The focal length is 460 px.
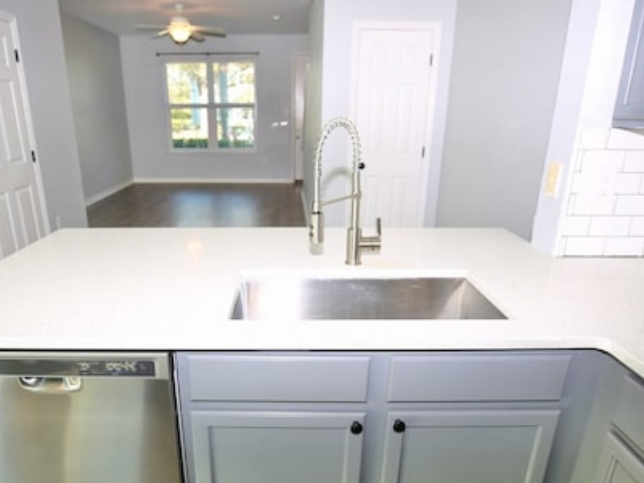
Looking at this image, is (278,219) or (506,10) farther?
(278,219)

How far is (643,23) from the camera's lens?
1435 mm

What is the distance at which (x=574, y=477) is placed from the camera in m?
1.25

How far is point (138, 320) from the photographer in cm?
111

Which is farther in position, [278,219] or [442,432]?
[278,219]

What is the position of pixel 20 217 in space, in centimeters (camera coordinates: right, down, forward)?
(-232, -18, 341)

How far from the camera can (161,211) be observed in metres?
6.54

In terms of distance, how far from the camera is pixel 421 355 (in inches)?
44.1

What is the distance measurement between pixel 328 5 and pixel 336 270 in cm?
301

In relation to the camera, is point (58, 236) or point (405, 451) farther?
point (58, 236)

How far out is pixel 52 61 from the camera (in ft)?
12.8

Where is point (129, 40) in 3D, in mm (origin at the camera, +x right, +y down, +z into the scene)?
(-3459, -3552, 8315)

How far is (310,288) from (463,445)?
2.15 ft

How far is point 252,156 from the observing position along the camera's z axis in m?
9.03

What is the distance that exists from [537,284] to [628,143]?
1.89 feet

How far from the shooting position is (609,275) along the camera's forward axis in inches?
60.0

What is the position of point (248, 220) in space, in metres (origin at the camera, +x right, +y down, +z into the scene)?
(-0.98, -0.26, 6.01)

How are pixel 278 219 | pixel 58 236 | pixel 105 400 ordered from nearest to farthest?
1. pixel 105 400
2. pixel 58 236
3. pixel 278 219

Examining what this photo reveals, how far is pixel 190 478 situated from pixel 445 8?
12.9ft

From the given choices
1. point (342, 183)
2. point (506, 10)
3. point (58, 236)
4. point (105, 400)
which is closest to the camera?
point (105, 400)

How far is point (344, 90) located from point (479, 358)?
11.0ft

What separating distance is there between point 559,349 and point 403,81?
10.9 feet

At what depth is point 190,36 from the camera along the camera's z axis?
5.77 m
